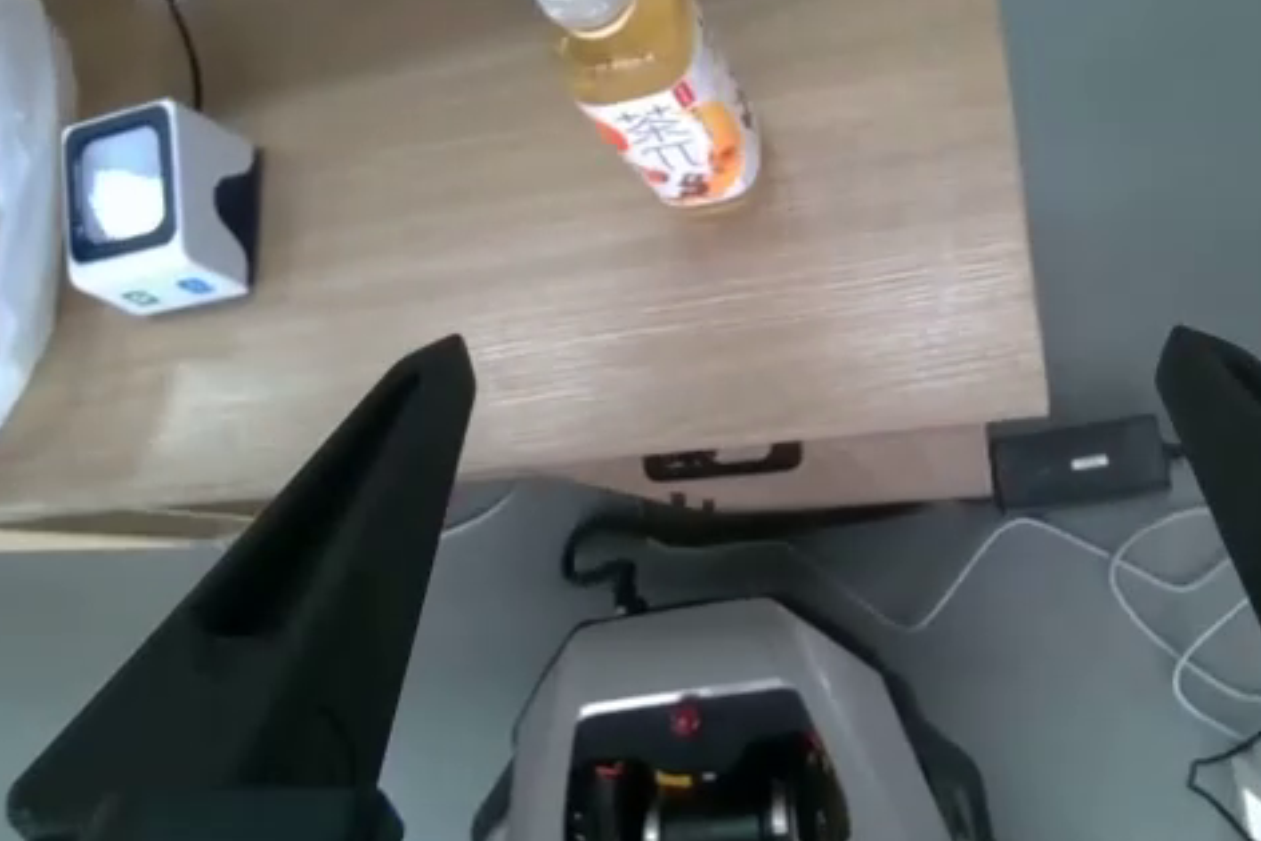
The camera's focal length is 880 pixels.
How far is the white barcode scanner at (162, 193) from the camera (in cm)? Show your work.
Physical size ≈ 12.6 cm
Edges: (160, 102), (166, 310)
Apparent size = √((166 - 160)² + (310 - 102)²) = 208 px
Distance = focal length × physical size / apparent size = 880 × 12.6 / 208 = 53.3 cm
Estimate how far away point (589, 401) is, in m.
0.469
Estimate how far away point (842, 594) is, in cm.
117.0
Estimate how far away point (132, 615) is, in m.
1.384
